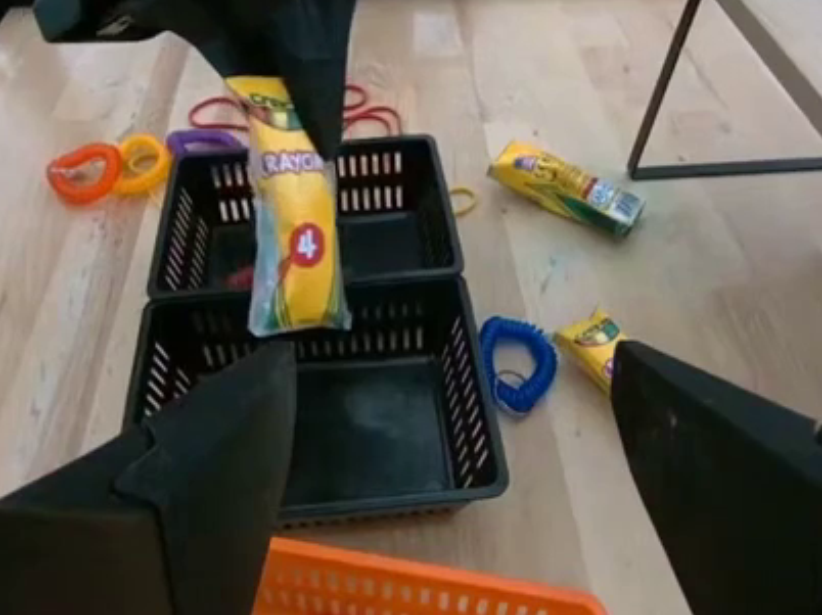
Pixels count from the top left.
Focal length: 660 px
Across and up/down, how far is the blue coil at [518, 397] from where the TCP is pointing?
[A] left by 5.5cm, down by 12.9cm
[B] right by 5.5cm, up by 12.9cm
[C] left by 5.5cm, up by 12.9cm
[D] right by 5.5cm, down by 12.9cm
D
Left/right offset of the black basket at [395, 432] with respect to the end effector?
left by 0.7cm
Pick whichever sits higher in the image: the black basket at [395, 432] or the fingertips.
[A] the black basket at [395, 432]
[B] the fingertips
B
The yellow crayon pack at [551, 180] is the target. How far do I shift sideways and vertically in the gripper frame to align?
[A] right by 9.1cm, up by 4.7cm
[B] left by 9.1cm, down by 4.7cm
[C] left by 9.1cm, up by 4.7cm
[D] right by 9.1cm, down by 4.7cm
D
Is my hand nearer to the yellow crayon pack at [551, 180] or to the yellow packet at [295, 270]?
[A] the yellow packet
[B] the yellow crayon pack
A
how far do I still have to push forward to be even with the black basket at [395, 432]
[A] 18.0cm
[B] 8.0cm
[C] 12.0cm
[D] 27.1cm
A
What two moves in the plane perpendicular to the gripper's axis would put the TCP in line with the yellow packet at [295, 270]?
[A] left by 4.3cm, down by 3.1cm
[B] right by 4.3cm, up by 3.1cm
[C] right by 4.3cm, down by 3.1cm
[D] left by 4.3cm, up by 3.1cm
A
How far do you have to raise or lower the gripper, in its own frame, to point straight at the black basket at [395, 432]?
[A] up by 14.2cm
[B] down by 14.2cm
B
